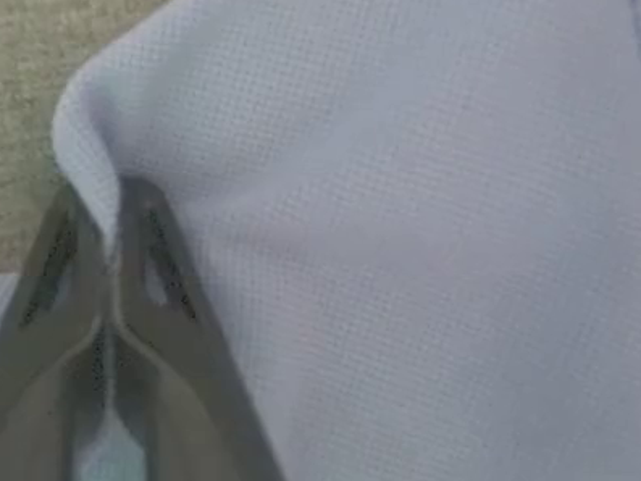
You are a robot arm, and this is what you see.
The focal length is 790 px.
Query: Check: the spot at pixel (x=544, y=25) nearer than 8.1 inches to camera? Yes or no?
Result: yes
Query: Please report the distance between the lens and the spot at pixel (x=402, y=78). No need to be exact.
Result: 4 inches
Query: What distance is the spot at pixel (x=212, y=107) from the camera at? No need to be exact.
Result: 4 inches
